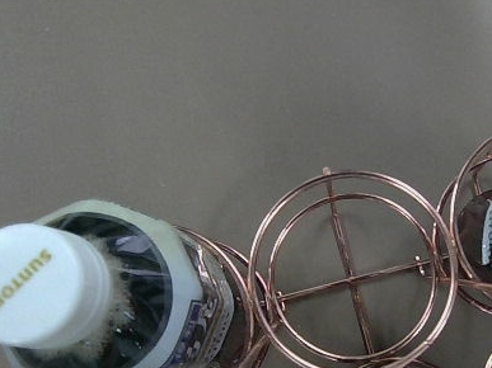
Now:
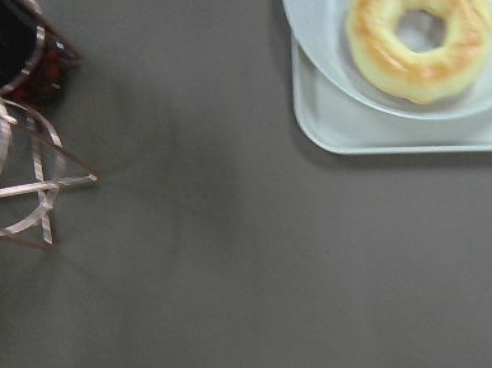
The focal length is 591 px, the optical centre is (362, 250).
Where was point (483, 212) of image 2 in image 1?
out of view
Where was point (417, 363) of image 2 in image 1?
out of view
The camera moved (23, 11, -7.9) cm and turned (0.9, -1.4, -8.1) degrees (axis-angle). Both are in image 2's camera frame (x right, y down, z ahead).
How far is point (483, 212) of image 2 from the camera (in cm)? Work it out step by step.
Match in image 1: out of view, so can't triangulate
Depth by eye ≈ 42.9 cm
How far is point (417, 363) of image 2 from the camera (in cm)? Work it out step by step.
Match in image 1: out of view, so can't triangulate
Depth by eye ≈ 41.9 cm
